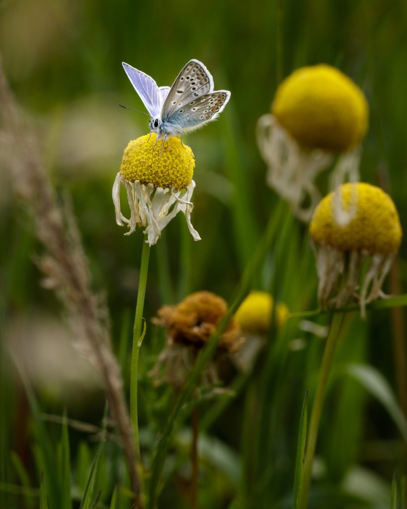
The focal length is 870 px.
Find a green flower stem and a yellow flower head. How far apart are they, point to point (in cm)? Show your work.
Green flower stem: pixel (136, 345), depth ~ 15.7 cm
Yellow flower head: pixel (355, 244), depth ~ 18.1 cm
Offset across the image ~ 4.7 cm
Depth offset = 18.1 - 15.7 = 2.4 cm
Straight-line distance = sqrt(offset across the image**2 + depth offset**2) = sqrt(4.7**2 + 2.4**2) = 5.3 cm
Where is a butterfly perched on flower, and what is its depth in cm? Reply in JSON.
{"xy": [179, 99], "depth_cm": 17.6}
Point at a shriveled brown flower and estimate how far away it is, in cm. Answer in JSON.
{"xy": [193, 337], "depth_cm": 19.2}
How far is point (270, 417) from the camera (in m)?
0.233
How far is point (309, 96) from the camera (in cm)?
18.5
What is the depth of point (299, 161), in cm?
19.4
